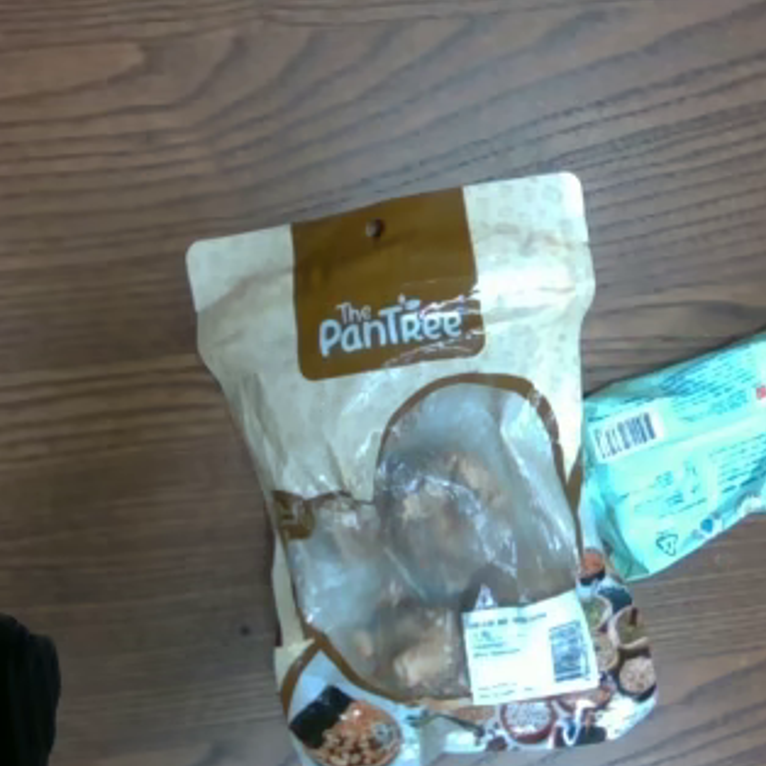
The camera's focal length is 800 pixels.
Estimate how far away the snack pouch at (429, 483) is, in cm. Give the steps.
Physical span ≈ 21.5 cm
Endpoints: (377, 202), (479, 749)
Span in pixels = √((479 - 377)² + (749 - 202)²) = 556 px
Distance from the camera = focal length · physical span / span in pixels = 800 · 21.5 / 556 = 30.9 cm
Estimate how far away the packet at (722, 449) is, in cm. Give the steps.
Physical span ≈ 6.6 cm
Endpoints: (691, 361), (746, 515)
Span in pixels = √((746 - 691)² + (515 - 361)²) = 164 px
Distance from the camera = focal length · physical span / span in pixels = 800 · 6.6 / 164 = 32.2 cm
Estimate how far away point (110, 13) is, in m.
0.31
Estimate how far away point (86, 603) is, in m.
0.32
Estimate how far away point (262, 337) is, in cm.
29.8
